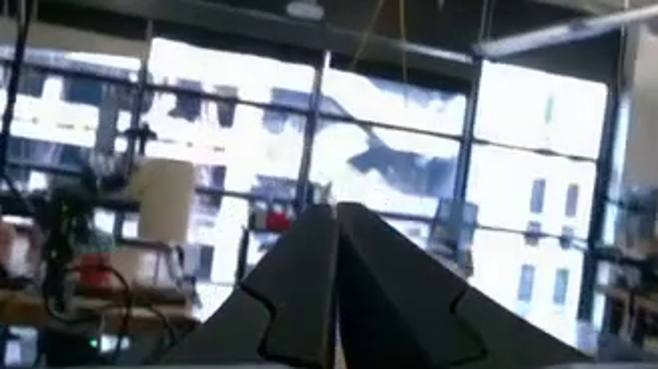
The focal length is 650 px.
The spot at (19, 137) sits 442.4 cm from the camera.
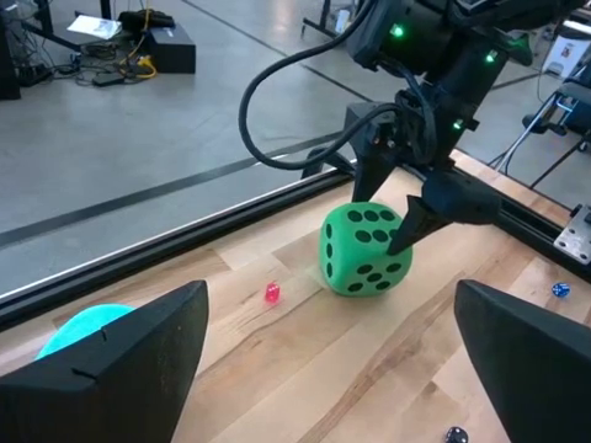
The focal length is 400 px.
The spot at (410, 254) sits 41.1 cm from the camera.
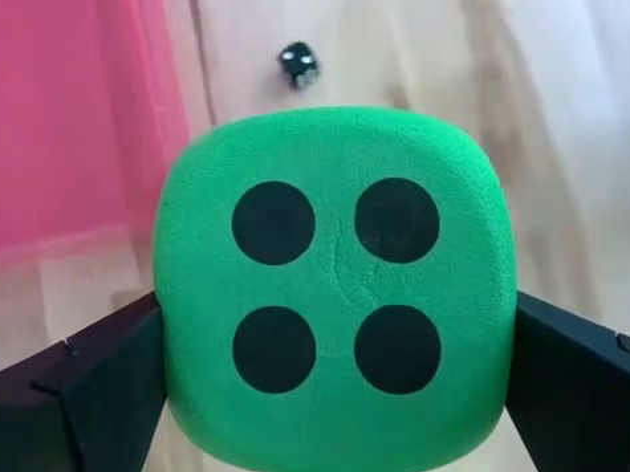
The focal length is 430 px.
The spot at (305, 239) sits 8.6 cm from the camera.
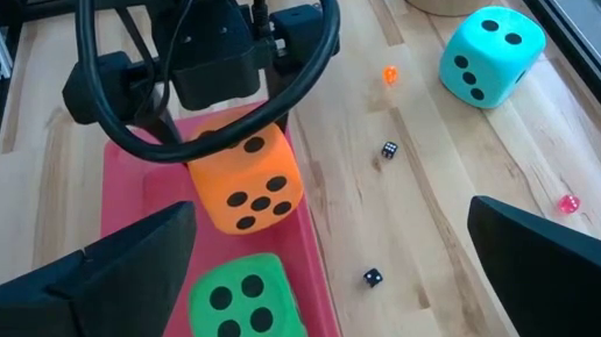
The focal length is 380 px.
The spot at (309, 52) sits 25.4 cm from the camera.
